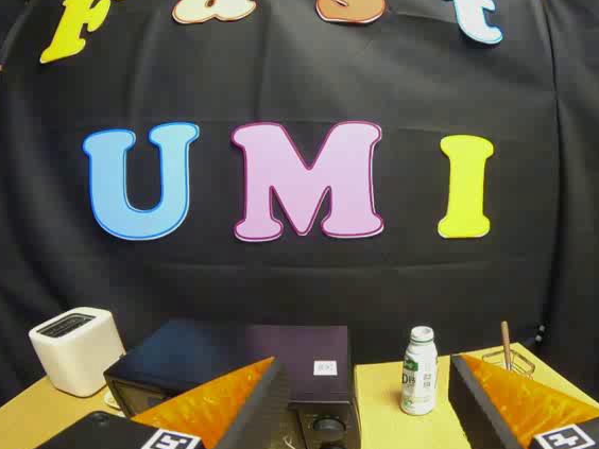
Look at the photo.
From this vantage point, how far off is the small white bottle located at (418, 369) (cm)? 49.9 centimetres.
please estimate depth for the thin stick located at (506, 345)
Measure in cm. 53.0 centimetres.
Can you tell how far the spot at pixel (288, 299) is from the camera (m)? 0.874 metres.
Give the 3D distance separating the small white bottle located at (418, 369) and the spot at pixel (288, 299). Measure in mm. 436 millimetres.
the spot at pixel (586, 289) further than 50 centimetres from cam Yes.
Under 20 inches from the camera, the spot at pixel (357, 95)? No.
